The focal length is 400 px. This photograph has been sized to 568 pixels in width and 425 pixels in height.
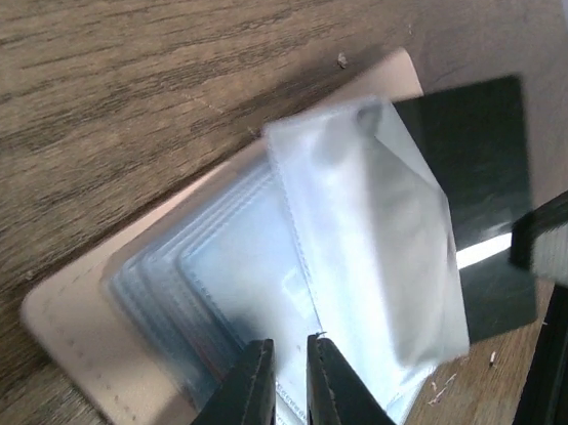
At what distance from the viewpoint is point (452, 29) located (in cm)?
22.6

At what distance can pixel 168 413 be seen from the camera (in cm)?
9.2

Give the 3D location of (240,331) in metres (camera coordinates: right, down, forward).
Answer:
(-0.011, 0.030, 0.101)

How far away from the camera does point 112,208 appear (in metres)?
0.09

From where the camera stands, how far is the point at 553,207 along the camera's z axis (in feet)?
0.43

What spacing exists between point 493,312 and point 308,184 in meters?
0.08

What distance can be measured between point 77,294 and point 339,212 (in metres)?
0.07

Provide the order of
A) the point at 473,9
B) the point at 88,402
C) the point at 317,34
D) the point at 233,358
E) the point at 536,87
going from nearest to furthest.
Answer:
the point at 88,402 → the point at 233,358 → the point at 317,34 → the point at 473,9 → the point at 536,87

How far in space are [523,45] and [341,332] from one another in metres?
0.32

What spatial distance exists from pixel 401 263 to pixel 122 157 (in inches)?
3.25

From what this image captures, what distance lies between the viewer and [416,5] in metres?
0.20

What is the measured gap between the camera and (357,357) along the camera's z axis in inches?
4.63

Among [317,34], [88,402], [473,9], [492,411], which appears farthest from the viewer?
[473,9]

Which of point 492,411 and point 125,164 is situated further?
point 492,411

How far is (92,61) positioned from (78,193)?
0.03 meters

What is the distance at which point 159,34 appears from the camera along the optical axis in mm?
101

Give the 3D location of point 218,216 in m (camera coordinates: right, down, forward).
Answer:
(-0.016, 0.001, 0.102)

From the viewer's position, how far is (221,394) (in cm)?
6.6

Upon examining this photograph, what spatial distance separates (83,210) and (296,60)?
0.09 m

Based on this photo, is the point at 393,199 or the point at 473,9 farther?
the point at 473,9

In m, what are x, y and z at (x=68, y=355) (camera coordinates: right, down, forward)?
(-0.043, 0.029, 0.079)

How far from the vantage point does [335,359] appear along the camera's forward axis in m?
0.08

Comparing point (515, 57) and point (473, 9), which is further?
point (515, 57)
